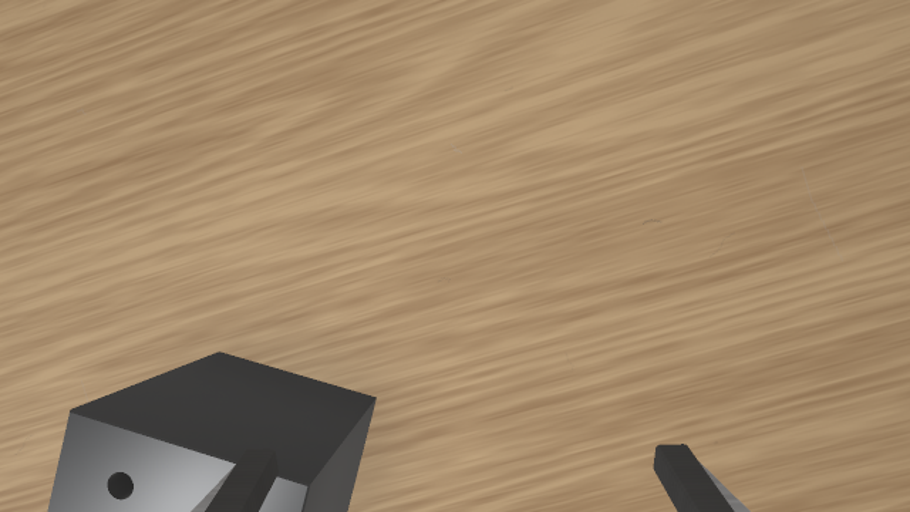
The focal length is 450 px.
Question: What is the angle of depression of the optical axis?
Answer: 85 degrees

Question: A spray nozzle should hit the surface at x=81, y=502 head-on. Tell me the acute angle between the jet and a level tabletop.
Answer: 90 degrees

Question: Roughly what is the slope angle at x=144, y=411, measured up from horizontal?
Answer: 90 degrees

